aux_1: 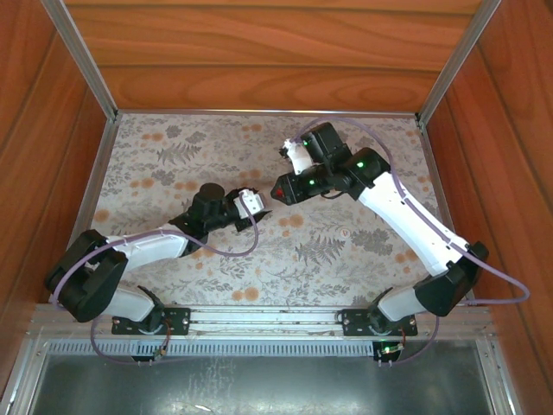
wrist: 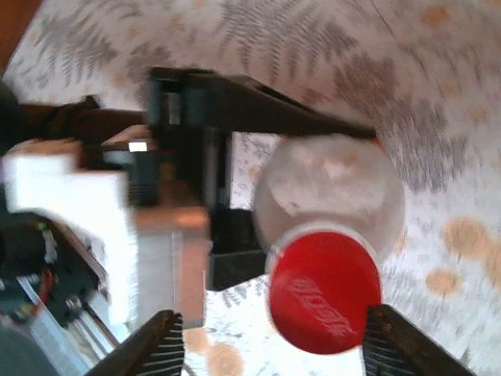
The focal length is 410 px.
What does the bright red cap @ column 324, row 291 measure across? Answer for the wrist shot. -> ~2.8 centimeters.
